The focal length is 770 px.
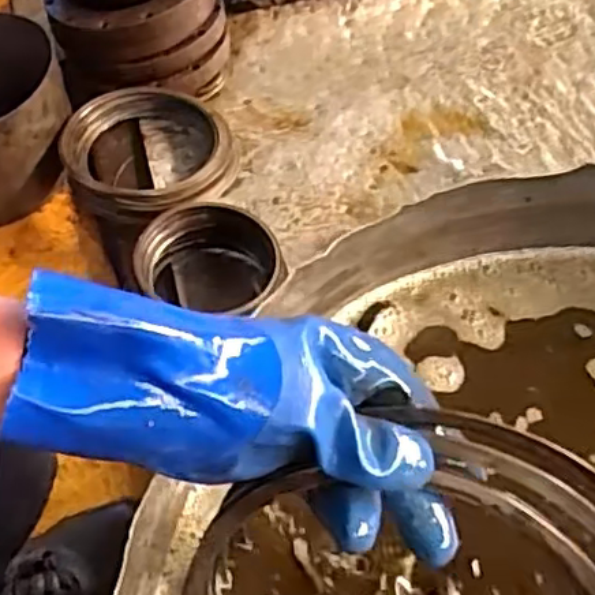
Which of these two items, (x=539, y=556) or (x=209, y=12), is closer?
(x=539, y=556)

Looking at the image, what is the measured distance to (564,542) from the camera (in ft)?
1.302

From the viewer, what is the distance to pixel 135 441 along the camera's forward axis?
1.172ft

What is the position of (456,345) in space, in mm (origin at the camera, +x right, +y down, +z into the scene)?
(100, 27, 549)

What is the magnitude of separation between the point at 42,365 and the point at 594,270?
39.7 centimetres

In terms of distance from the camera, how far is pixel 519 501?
394 mm

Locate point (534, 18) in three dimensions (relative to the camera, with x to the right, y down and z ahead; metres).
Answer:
(0.342, -0.410, 1.153)

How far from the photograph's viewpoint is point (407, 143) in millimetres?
1013

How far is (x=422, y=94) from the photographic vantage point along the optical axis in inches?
41.76

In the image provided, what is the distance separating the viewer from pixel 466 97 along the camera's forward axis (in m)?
1.063

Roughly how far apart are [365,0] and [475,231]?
2.304ft

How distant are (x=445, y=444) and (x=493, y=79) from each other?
2.672ft

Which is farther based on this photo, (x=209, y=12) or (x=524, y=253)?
(x=209, y=12)

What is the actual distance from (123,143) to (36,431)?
683mm

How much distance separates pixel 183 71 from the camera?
97.3 centimetres

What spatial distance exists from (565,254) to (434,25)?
0.660m

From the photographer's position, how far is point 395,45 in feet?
3.630

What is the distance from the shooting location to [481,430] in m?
0.388

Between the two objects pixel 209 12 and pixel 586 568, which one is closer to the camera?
pixel 586 568

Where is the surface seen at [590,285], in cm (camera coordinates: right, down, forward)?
(19.2, -1.3, 57.3)

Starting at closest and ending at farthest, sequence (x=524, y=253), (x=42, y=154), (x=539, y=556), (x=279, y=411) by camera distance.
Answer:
(x=279, y=411), (x=539, y=556), (x=524, y=253), (x=42, y=154)

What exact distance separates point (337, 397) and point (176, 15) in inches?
27.81

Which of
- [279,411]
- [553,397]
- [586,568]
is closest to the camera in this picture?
[279,411]
